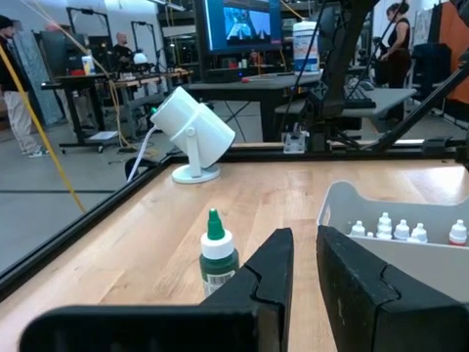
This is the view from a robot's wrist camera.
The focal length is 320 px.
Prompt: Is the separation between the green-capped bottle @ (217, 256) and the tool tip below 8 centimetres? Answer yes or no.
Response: no

